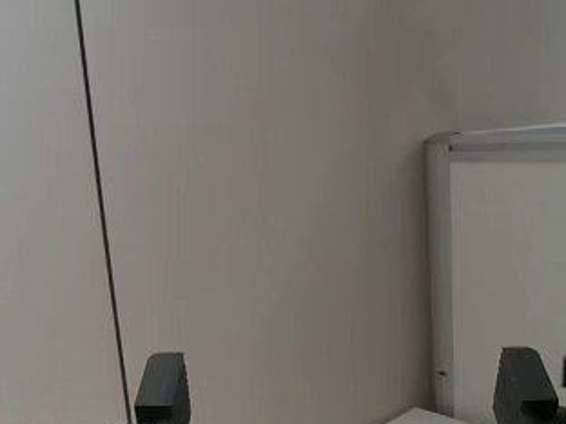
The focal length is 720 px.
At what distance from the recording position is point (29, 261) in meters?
0.574

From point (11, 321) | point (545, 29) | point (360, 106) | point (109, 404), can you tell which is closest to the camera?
point (11, 321)

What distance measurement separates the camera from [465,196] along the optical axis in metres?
0.832

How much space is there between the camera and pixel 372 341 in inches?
33.96

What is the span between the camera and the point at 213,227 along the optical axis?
2.220 feet

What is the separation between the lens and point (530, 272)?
785 millimetres

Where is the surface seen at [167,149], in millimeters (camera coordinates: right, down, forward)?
(-99, -52, 635)

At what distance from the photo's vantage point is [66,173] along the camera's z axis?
588 mm

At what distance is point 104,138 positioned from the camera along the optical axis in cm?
59.0

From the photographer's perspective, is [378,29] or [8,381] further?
[378,29]

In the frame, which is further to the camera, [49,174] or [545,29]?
[545,29]

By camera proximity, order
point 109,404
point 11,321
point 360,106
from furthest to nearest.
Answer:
point 360,106 > point 109,404 > point 11,321

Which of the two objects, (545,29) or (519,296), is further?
(545,29)

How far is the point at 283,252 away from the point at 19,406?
296 millimetres

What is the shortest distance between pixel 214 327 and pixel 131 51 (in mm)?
271

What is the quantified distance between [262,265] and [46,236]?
0.222 metres

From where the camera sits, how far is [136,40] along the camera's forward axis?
0.592m

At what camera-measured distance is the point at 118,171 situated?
604 millimetres

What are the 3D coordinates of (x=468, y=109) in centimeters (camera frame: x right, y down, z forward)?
(23.5, -12.7, 90.8)

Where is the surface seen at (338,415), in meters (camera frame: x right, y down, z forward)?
(0.067, 0.247, 0.840)

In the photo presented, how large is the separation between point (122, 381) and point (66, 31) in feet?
0.992

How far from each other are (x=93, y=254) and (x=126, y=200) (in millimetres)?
54

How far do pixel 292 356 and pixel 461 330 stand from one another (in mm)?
233
